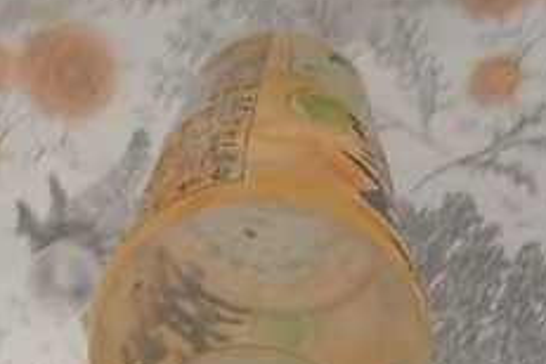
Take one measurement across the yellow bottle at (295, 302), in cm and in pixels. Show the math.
Real span ~ 6.0 cm
Edges: (91, 360), (412, 270)
Span in pixels = sqrt((412 - 91)**2 + (360 - 270)**2) = 333 px
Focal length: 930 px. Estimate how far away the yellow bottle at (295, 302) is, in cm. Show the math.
Distance from the camera = focal length * real span / span in pixels = 930 * 6.0 / 333 = 16.8 cm
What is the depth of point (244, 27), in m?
0.375
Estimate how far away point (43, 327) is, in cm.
42.6
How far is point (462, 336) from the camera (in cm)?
40.9
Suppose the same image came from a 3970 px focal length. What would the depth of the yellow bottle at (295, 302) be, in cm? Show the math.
Distance from the camera = focal length * real span / span in pixels = 3970 * 6.0 / 333 = 71.5 cm
